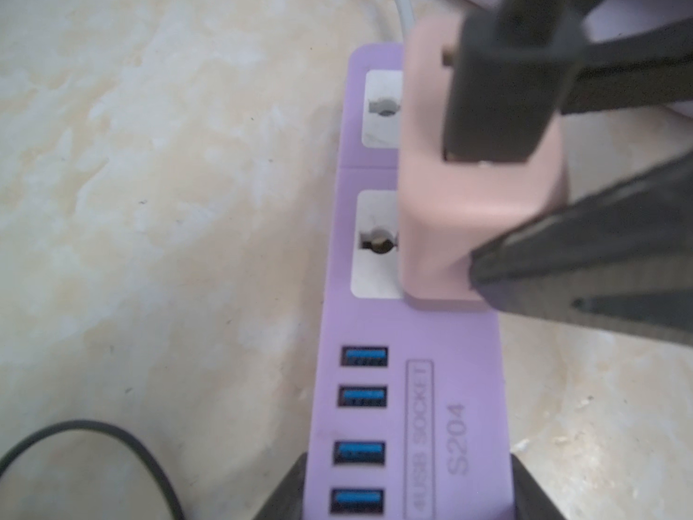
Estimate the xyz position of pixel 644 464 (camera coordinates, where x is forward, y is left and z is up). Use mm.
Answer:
(85, -95, -61)

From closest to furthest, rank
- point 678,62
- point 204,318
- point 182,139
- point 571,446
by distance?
point 678,62
point 571,446
point 204,318
point 182,139

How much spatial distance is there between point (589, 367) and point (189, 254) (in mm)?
148

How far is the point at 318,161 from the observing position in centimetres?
13.6

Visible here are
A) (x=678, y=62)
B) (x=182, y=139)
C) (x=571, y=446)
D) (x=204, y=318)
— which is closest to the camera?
(x=678, y=62)

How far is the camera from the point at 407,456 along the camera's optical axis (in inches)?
2.78

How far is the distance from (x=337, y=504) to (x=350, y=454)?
1.0 centimetres

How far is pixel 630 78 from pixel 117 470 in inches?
6.39

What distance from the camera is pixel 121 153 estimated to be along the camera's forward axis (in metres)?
0.14

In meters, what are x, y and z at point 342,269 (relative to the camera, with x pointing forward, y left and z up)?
(0.090, 0.000, -0.003)

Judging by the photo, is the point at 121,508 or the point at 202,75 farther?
the point at 202,75

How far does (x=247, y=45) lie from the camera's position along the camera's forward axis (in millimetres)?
164

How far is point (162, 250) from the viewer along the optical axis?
0.13m

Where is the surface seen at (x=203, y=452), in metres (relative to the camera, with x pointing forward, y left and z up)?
(0.100, 0.042, -0.055)

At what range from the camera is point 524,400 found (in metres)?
0.10

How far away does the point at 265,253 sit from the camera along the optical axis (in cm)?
12.3

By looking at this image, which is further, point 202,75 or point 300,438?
point 202,75

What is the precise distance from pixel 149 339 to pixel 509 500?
0.12 m

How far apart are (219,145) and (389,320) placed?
4.18 inches

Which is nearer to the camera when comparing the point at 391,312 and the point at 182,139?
the point at 391,312

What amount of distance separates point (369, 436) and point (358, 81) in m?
0.11

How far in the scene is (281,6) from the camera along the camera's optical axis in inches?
6.83

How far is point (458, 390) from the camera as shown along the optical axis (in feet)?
0.24
